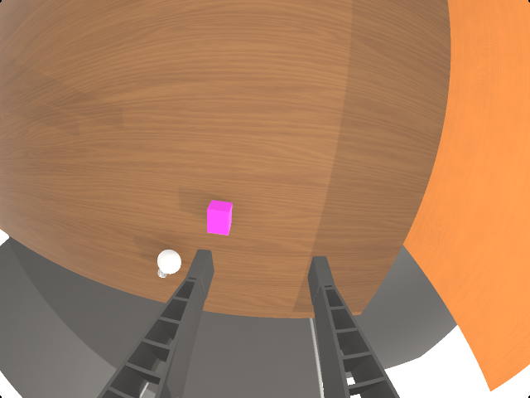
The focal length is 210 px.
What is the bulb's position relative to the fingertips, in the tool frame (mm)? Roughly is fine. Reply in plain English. Seen from the gripper's frame, the fingertips reach the bulb by moving 116 millimetres to the left, 81 millimetres down and 74 millimetres forward.
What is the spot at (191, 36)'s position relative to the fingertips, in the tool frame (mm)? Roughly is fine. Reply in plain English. Seen from the gripper's frame, the fingertips reach the spot at (191, 36) by moving 68 millimetres to the left, 158 millimetres up and 104 millimetres forward.
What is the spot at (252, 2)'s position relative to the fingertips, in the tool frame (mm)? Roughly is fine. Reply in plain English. Seen from the gripper's frame, the fingertips reach the spot at (252, 2) by moving 12 millimetres to the left, 189 millimetres up and 105 millimetres forward.
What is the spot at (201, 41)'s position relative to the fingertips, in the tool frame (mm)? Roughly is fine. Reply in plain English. Seen from the gripper's frame, the fingertips reach the spot at (201, 41) by moving 58 millimetres to the left, 151 millimetres up and 104 millimetres forward.
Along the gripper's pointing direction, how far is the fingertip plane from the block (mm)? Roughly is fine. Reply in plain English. Only counting the approach direction, the block is forward of the fingertip plane by 80 millimetres.
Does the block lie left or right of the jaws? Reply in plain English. In the photo, the block is found to the left of the gripper.
